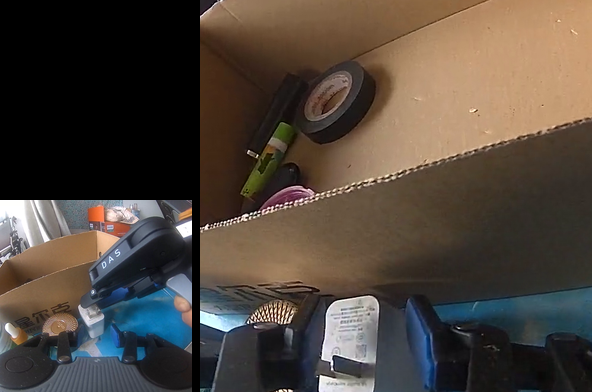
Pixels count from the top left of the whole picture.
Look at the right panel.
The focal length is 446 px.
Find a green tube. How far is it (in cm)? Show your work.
Pixel: (269, 157)
Endpoints: (246, 199), (290, 124)
Apparent span = sqrt((290 - 246)^2 + (199 - 124)^2) = 87 px
Physical span ≈ 6.9 cm
Distance from the camera = focal length * physical span / apparent span = 446 * 6.9 / 87 = 35.4 cm
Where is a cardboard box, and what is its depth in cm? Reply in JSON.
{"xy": [476, 255], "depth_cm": 14.3}
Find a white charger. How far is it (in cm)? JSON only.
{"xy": [358, 353], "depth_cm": 13.6}
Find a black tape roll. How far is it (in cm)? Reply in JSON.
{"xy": [337, 101], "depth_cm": 32.8}
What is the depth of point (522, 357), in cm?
8.7
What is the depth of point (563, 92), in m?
0.216
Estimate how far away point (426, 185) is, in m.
0.106
